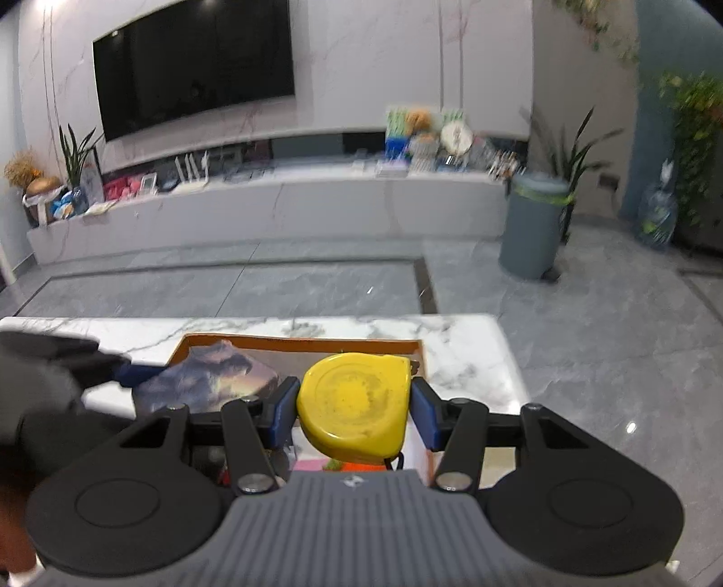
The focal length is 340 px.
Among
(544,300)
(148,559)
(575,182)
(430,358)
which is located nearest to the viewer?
(148,559)

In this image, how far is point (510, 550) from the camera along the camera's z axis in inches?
1.57

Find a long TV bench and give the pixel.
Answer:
(271, 208)

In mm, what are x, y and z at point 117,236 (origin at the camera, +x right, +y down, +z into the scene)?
(-1369, -388, 1552)

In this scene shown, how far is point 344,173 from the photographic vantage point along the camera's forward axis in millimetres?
1439

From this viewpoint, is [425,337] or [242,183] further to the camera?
[242,183]

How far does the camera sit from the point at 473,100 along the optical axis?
52.61 inches

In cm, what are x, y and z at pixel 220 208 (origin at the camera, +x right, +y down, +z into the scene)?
(-65.1, -45.4, 147.3)

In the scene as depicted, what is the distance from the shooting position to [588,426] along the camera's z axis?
2.235 feet

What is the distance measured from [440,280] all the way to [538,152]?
97.3 centimetres

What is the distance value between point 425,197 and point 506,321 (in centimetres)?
67.5

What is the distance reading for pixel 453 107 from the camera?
53.95 inches

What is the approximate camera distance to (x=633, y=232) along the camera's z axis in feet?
5.277

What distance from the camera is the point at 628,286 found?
117.2 centimetres

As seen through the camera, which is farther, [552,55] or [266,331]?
[552,55]

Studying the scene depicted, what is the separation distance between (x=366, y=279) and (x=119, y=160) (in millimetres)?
1671

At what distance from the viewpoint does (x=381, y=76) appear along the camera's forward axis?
130.5cm

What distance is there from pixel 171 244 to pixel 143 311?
1.850 feet

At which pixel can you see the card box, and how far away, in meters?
(208, 382), 0.186 meters

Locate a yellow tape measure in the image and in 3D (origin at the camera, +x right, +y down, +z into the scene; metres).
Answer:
[355, 402], at (-0.001, 0.033, 0.111)
